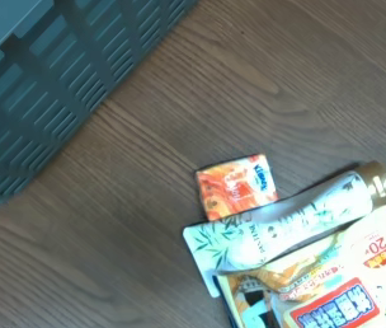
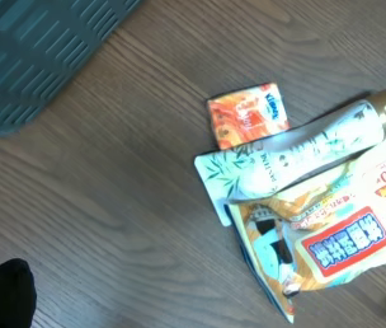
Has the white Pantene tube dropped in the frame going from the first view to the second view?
no

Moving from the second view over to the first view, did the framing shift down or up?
up

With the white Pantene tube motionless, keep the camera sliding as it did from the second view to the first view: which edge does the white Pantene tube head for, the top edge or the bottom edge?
the bottom edge

